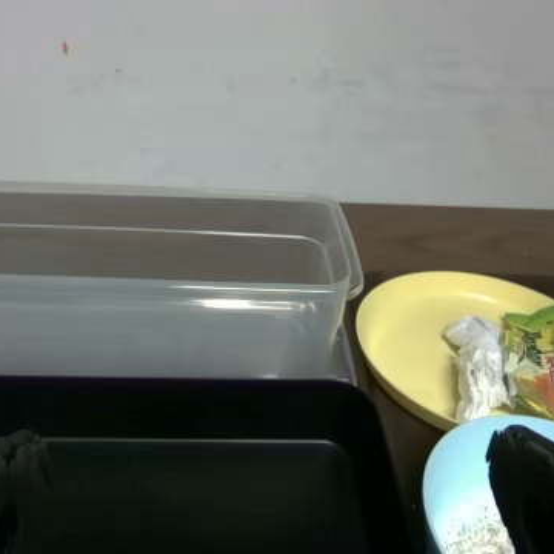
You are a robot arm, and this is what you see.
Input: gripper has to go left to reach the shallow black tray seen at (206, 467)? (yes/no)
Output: yes
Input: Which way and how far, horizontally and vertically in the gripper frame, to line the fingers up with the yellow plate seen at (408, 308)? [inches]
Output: Aligning the claw with the yellow plate seen at (408, 308) in the tool frame takes 4.6 in right and 5.2 in down.
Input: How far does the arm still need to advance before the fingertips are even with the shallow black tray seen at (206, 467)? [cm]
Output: The shallow black tray seen at (206, 467) is 13.5 cm ahead.
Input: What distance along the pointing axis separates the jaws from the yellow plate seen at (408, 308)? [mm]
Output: About 287 mm.
